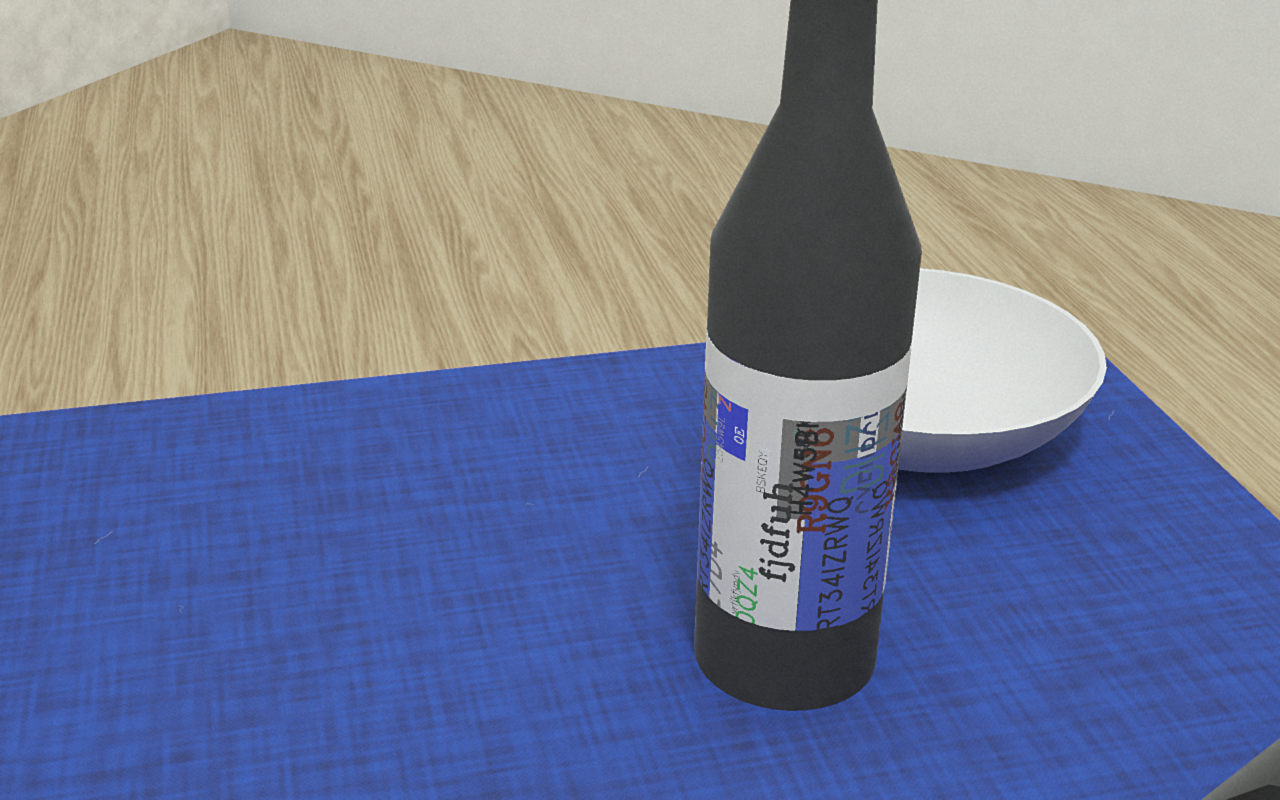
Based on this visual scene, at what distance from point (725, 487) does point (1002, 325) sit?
1.049 feet

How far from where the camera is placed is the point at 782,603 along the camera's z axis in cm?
61.2

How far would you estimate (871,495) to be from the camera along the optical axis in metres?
0.597

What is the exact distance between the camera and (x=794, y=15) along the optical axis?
0.531m

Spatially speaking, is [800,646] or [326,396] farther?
[326,396]

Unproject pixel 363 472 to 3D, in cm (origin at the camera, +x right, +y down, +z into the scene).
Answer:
(-13.6, 3.6, 78.6)

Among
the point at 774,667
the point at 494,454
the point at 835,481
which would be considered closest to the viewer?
the point at 835,481

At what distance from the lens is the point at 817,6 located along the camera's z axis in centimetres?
52.3

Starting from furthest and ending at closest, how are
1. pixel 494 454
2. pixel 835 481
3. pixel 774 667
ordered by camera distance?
1. pixel 494 454
2. pixel 774 667
3. pixel 835 481

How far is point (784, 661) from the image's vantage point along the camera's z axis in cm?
62.5

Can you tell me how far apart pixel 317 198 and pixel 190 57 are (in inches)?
35.37

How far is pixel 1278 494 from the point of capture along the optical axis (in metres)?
2.050

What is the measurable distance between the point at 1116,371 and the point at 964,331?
9.1 cm

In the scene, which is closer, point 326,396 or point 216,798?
point 216,798

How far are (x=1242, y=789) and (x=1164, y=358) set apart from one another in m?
2.173

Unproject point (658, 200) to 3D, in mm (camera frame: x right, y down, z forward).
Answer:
(33, -357, 2868)

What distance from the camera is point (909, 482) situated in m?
0.786

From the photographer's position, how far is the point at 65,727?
622 mm

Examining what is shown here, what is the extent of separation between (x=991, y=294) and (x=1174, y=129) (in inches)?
85.52

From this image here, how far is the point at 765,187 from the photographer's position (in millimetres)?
551

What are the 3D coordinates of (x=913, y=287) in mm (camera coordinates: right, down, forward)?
(97, -40, 568)

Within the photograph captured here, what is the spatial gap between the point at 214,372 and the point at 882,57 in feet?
4.746

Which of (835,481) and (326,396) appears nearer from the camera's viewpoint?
(835,481)
